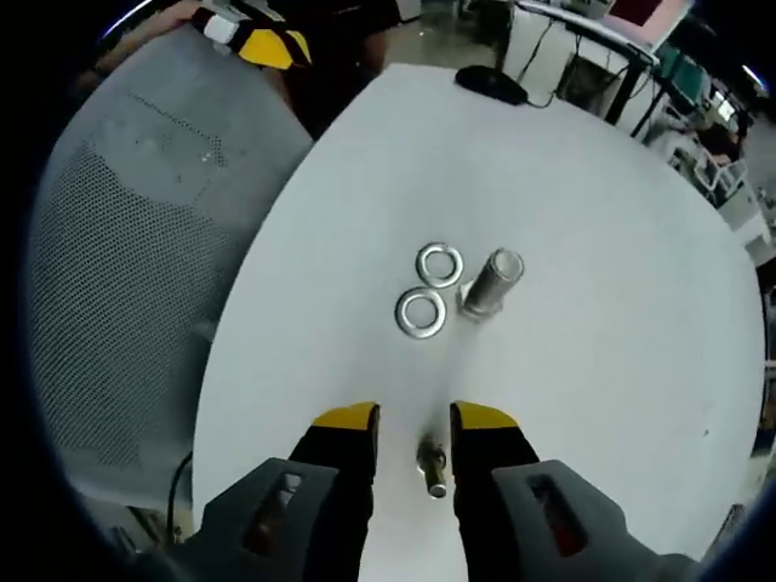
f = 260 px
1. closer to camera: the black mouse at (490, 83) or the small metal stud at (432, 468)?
small metal stud
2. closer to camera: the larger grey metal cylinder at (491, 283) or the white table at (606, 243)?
larger grey metal cylinder
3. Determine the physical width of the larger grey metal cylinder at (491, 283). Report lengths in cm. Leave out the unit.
1.9
